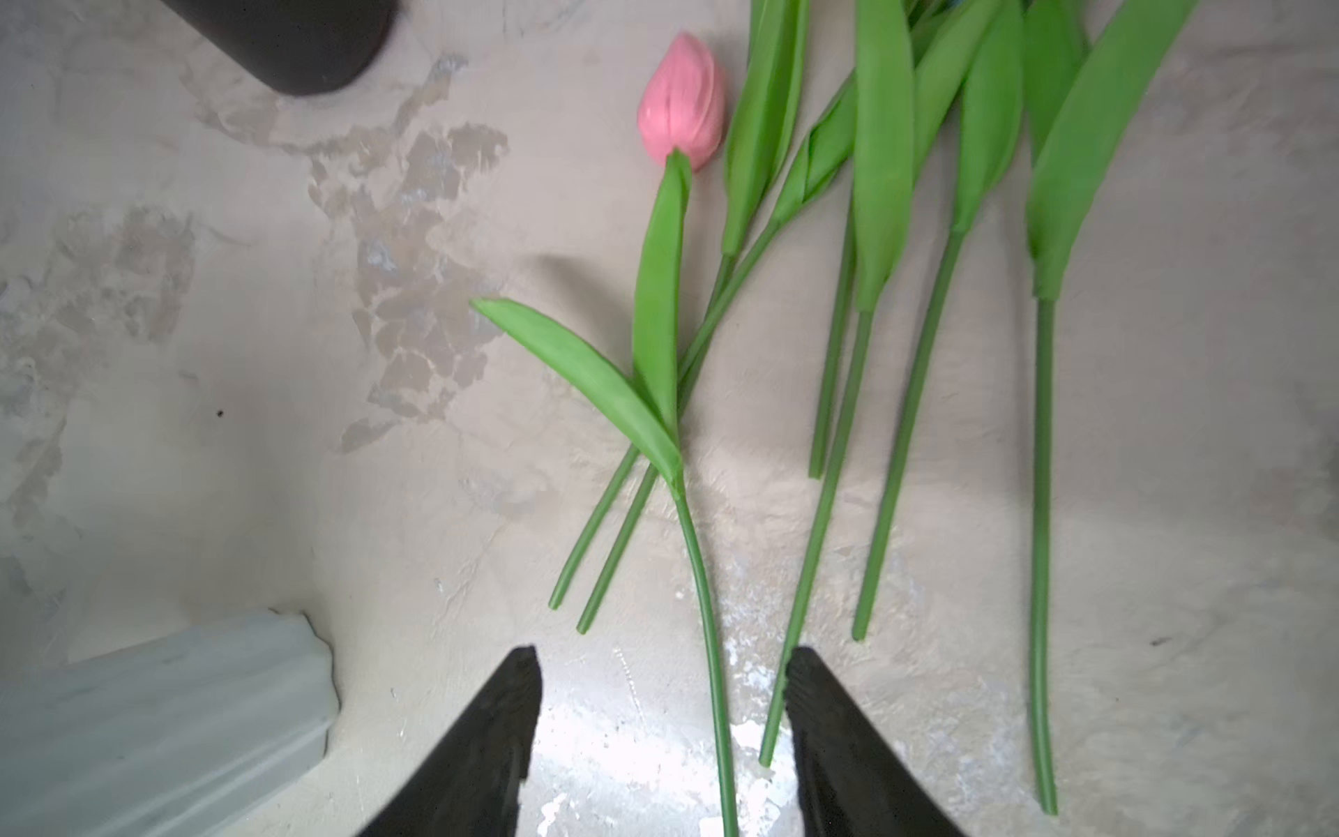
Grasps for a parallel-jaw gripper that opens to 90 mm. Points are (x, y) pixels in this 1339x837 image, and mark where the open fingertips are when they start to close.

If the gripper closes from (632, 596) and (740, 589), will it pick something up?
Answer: No

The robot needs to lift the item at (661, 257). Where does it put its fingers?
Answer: [[592, 443], [604, 328]]

